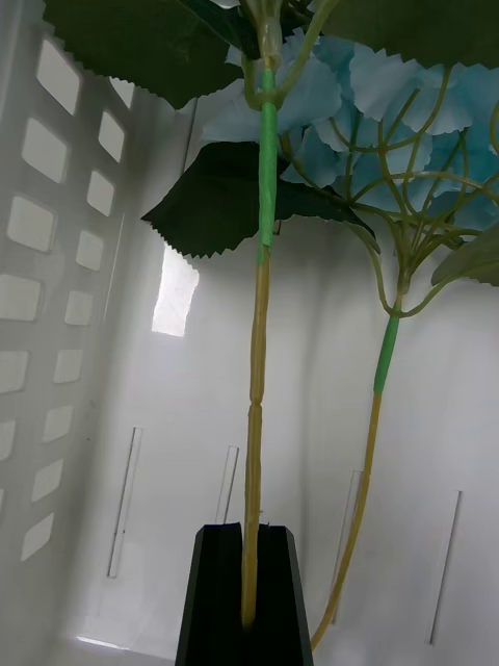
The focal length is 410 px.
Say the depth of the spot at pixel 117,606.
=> Roughly 20.4 cm.
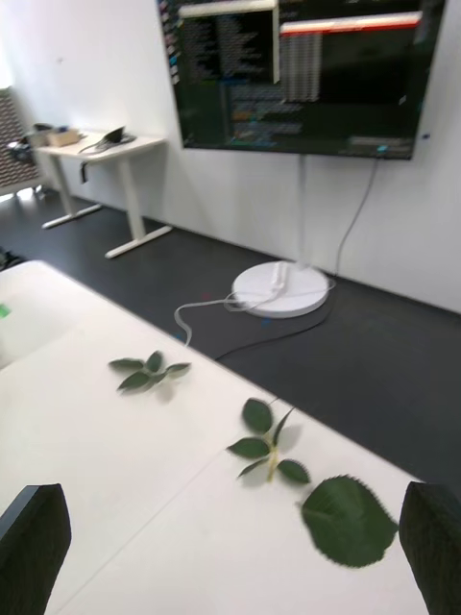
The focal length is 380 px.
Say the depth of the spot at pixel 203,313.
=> Roughly 208.5 cm.
